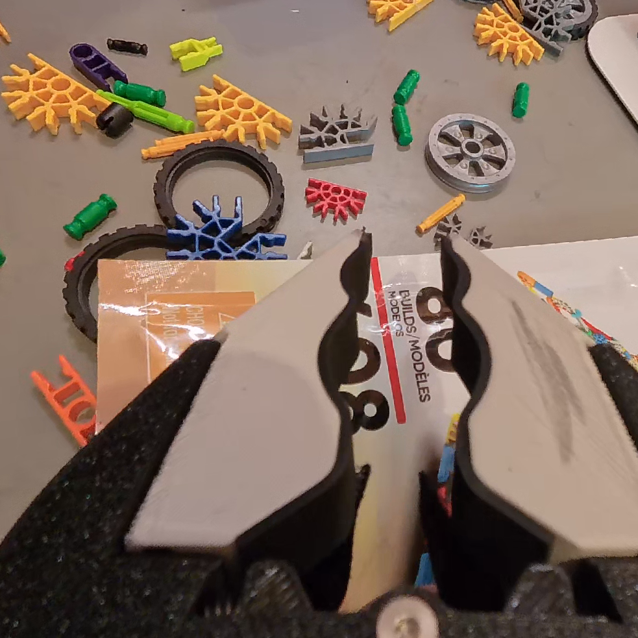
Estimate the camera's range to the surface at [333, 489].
approximately 7.2 centimeters
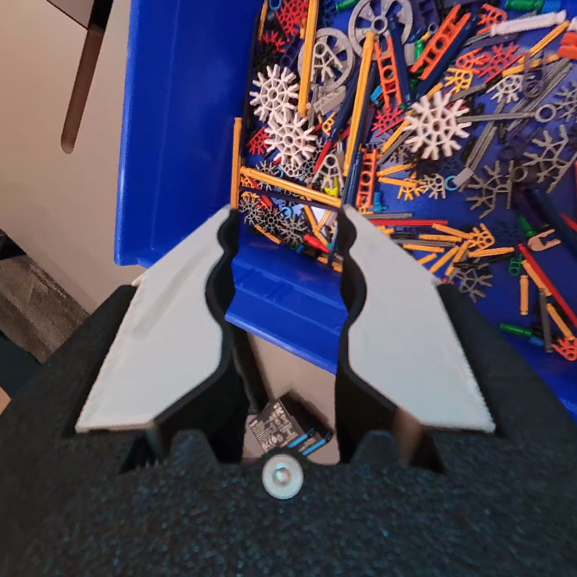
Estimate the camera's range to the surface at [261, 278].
approximately 23.5 centimeters
